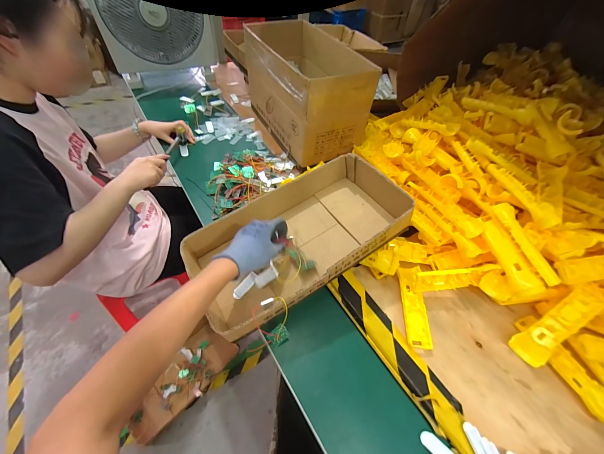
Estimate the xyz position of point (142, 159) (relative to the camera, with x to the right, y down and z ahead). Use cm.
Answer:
(-38.9, -16.6, 62.8)

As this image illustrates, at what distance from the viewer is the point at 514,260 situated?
0.483 meters

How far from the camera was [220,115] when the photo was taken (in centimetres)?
93.0

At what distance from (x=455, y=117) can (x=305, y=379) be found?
2.295 ft

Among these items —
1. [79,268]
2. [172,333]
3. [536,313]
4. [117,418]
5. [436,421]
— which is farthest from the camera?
[79,268]

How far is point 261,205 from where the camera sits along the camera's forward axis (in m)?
0.569

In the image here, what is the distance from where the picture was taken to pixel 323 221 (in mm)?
584

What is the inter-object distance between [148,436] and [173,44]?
4.725 feet

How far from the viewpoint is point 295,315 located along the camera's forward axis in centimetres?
49.6

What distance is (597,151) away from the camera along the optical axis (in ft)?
1.885

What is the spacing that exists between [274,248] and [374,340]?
0.246m

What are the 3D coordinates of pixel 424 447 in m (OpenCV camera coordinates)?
(0.182, 0.328, 0.382)

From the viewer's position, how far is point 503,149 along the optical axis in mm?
603

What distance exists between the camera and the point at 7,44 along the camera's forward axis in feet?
1.493

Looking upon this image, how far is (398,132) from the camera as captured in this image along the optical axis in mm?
794

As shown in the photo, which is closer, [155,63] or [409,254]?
[409,254]

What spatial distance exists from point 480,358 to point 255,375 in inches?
34.44

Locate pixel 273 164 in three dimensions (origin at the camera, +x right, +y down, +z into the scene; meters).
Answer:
(-0.080, -0.172, 0.710)

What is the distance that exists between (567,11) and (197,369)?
80.38 inches

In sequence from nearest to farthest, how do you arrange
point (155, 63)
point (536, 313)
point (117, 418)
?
point (117, 418) → point (536, 313) → point (155, 63)

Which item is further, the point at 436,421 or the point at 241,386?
the point at 241,386

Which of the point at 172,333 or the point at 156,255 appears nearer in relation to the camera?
the point at 172,333

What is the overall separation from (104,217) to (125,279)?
0.263 meters
